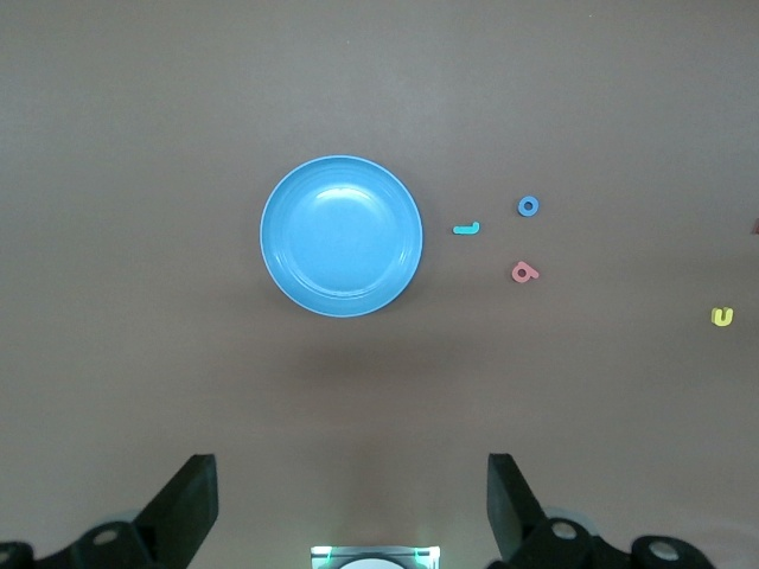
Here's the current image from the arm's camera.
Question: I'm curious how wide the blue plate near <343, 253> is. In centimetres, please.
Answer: around 19.8 cm

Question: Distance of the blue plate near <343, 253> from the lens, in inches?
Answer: around 22.9 in

